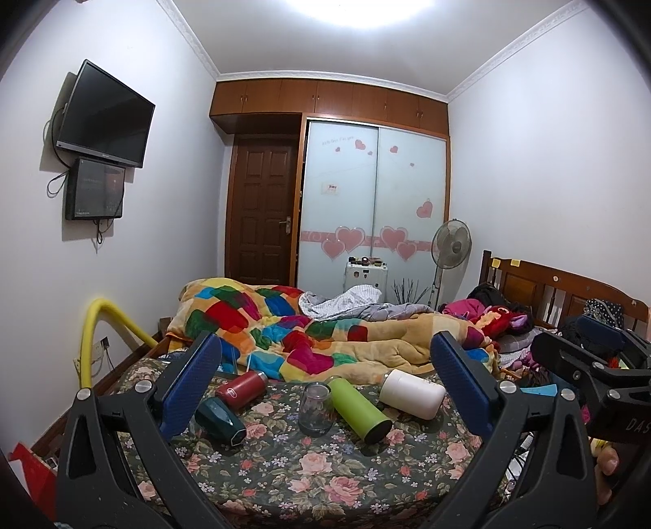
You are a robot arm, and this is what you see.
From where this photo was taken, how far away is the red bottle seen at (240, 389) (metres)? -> 0.448 metres
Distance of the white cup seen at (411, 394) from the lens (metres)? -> 0.436 metres
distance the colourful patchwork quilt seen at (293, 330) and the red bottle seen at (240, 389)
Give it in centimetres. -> 55.0 centimetres
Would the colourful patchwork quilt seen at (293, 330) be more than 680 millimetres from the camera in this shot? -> Yep
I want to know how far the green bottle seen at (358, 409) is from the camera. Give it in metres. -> 0.412 metres
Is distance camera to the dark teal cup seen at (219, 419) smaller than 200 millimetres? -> Nope
